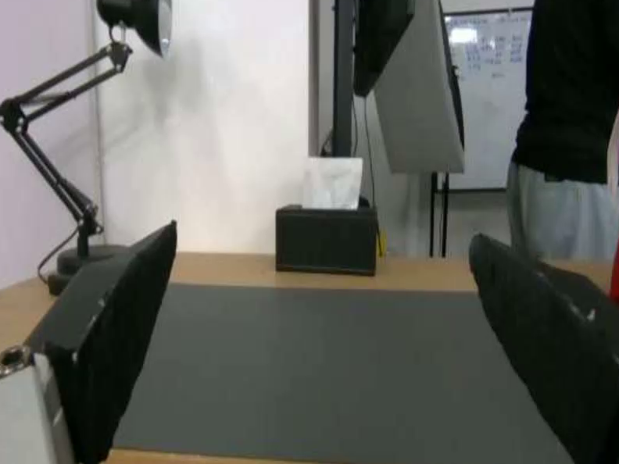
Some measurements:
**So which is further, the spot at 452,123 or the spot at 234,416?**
The spot at 452,123.

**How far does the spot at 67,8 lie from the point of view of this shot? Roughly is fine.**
90 cm.

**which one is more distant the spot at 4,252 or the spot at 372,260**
The spot at 4,252.

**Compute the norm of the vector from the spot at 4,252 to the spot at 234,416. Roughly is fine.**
100 cm.

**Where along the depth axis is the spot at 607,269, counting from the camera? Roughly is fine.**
82 cm.

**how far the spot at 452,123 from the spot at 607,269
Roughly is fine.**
116 cm.

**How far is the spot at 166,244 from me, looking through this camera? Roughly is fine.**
12 cm.

